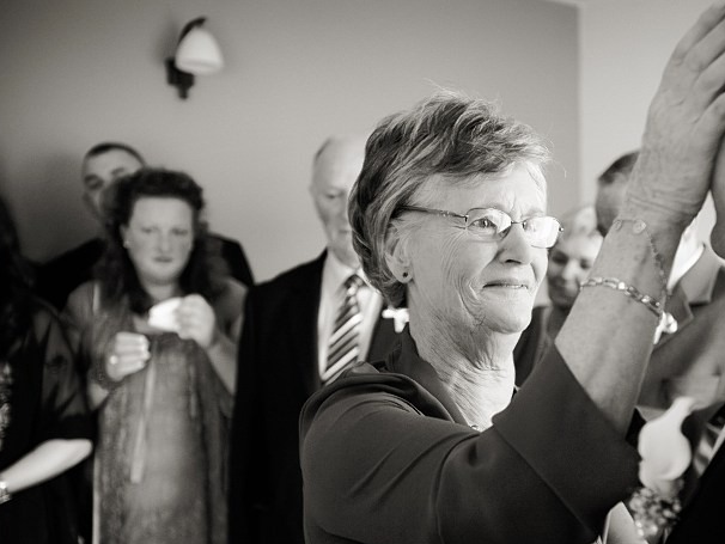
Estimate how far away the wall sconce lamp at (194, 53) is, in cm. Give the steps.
Edges: (166, 80), (216, 38)
Actual span: about 28.9 cm
Apparent span = sqrt((216 - 166)^2 + (80 - 38)^2) = 65 px
Focal length: about 940 px
Distance from the camera = focal length * actual span / apparent span = 940 * 28.9 / 65 = 417.9 cm
